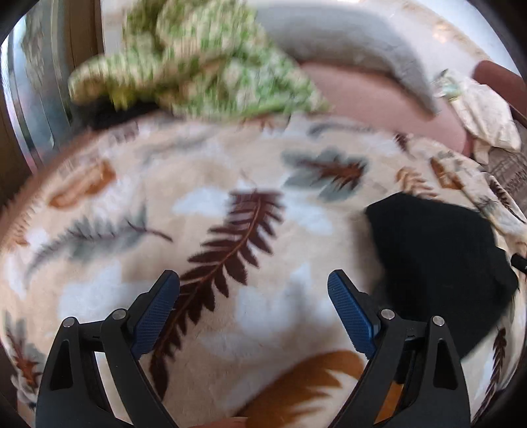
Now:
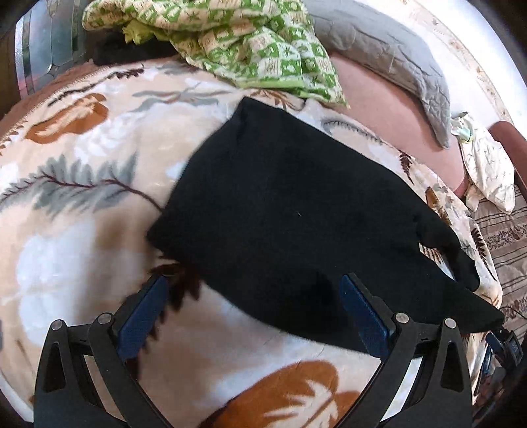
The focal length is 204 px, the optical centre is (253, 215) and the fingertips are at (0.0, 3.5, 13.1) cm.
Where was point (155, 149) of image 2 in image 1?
[159, 194]
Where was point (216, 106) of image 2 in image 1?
[203, 149]
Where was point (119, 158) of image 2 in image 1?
[131, 208]
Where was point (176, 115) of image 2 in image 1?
[171, 162]
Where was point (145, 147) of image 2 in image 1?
[151, 194]
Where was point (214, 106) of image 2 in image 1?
[202, 149]
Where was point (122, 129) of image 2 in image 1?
[131, 185]
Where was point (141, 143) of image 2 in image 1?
[147, 192]
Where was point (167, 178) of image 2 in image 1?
[174, 215]
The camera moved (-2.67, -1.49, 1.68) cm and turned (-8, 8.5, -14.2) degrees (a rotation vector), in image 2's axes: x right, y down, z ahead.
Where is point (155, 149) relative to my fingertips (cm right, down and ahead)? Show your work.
Same point in image 1: (159, 194)
Lens distortion: too large to triangulate
Estimated depth ≈ 14.1 cm
Right of the camera ≈ -7.7 cm
Down from the camera ≈ -5.1 cm
Offset = (right, down, depth) − fingertips = (-7.7, -5.1, 14.1) − (0.0, 3.5, 13.1) = (-7.7, -8.6, 1.0) cm
Would closing now pinch that exact spot? no
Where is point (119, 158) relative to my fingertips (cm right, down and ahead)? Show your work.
Same point in image 1: (131, 208)
Lens distortion: too large to triangulate
Estimated depth ≈ 14.4 cm
Right of the camera ≈ -11.7 cm
Down from the camera ≈ -4.9 cm
Offset = (right, down, depth) − fingertips = (-11.7, -4.9, 14.4) − (0.0, 3.5, 13.1) = (-11.7, -8.4, 1.3) cm
Would closing now pinch that exact spot? no
